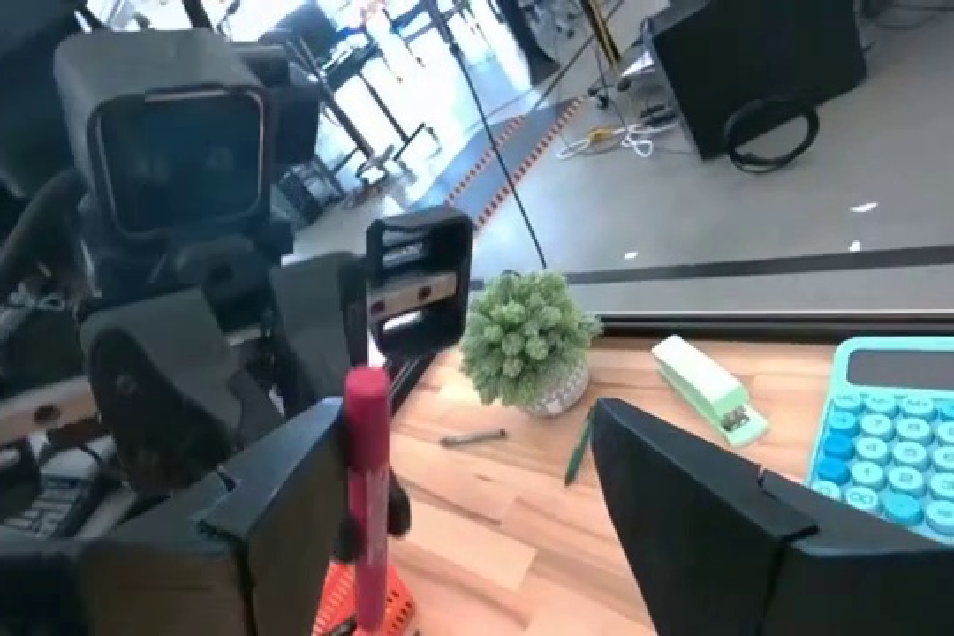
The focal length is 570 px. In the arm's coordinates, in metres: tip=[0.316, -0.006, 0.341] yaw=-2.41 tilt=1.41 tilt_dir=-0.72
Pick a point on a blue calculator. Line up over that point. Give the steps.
Blue calculator: at (905, 440)
Going straight down, the gripper lands: below the image
Error right in the image ≈ 0.136 m
Error up in the image ≈ 0.191 m
Image right, in the arm's axes = (cos(yaw), sin(yaw)) = (cos(-2.41), sin(-2.41)) = (-0.744, -0.668)
Image up, in the arm's axes = (-sin(yaw), cos(yaw)) = (0.668, -0.744)
Move = error right × image right + error up × image up = 0.136 × (-0.744, -0.668) + 0.191 × (0.668, -0.744) = (0.026, -0.233) m
Target = tip + move = (0.316, -0.006) + (0.026, -0.233) = (0.342, -0.239) m
Length of the move = √(0.026² + (-0.233)²) = 0.234 m
Lined up already (within 0.02 m)? 0.234 ≥ 0.02, so no
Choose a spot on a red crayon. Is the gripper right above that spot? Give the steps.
Red crayon: at (366, 380)
Going straight down, the gripper lands: below the image
Error right in the image ≈ -0.009 m
Error up in the image ≈ -0.004 m
Image right, in the arm's axes = (cos(yaw), sin(yaw)) = (cos(-2.41), sin(-2.41)) = (-0.744, -0.668)
Image up, in the arm's axes = (-sin(yaw), cos(yaw)) = (0.668, -0.744)
Move = error right × image right + error up × image up = -0.009 × (-0.744, -0.668) + (-0.004) × (0.668, -0.744) = (0.004, 0.009) m
Target = tip + move = (0.316, -0.006) + (0.004, 0.009) = (0.320, 0.003) m
Length of the move = √(0.004² + 0.009²) = 0.010 m
Lined up (within 0.02 m)? 0.010 < 0.02, so yes
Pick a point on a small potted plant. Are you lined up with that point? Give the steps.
Small potted plant: at (530, 333)
Going straight down, the gripper lands: below the image
Error right in the image ≈ -0.060 m
Error up in the image ≈ 0.371 m
Image right, in the arm's axes = (cos(yaw), sin(yaw)) = (cos(-2.41), sin(-2.41)) = (-0.744, -0.668)
Image up, in the arm's axes = (-sin(yaw), cos(yaw)) = (0.668, -0.744)
Move = error right × image right + error up × image up = -0.060 × (-0.744, -0.668) + 0.371 × (0.668, -0.744) = (0.292, -0.236) m
Target = tip + move = (0.316, -0.006) + (0.292, -0.236) = (0.608, -0.242) m
Length of the move = √(0.292² + (-0.236)²) = 0.375 m
Lined up (within 0.02 m)? 0.375 ≥ 0.02, so no
